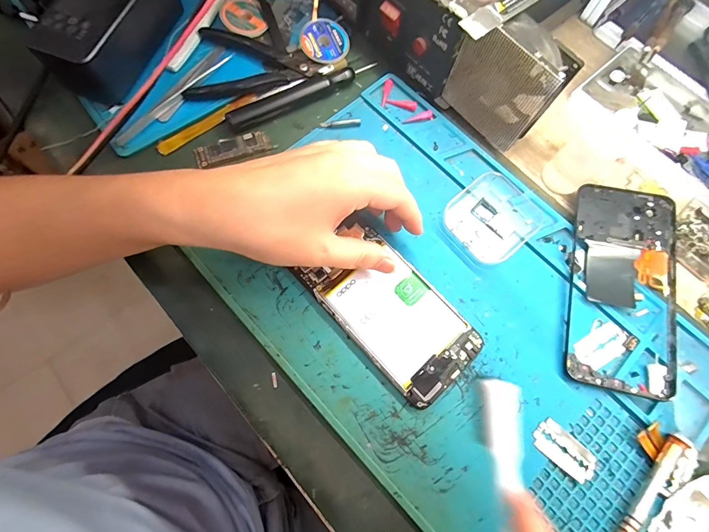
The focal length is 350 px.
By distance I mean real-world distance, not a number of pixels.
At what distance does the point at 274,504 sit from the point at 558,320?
38.2 centimetres

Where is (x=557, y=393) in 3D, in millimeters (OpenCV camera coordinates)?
(147, 92, 254)

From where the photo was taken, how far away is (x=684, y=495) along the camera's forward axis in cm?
23.6

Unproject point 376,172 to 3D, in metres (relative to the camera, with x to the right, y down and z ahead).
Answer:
(0.014, -0.058, 0.220)

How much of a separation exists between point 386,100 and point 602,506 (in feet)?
1.159

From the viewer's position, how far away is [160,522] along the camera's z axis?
29.6 cm

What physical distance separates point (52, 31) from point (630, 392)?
1.647 feet

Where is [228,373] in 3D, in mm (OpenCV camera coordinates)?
(-90, 77, 251)

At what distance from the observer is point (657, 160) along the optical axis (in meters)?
0.323

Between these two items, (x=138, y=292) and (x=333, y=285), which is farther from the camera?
(x=138, y=292)

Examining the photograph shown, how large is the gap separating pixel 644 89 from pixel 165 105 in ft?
1.483

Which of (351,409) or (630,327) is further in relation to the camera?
(630,327)

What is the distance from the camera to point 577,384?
0.257 metres

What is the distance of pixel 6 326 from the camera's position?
3.042 feet

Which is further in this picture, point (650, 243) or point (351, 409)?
point (650, 243)

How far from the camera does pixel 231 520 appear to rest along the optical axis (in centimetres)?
34.9

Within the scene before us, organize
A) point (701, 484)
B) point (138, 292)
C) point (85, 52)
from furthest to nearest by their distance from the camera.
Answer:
1. point (138, 292)
2. point (85, 52)
3. point (701, 484)

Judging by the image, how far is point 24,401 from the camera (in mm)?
967

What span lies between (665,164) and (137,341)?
4.087 feet

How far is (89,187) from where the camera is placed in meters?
0.205

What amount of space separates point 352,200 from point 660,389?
259 millimetres

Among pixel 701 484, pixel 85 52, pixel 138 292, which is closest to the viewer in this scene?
pixel 701 484

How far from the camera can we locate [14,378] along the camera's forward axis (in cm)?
95.6
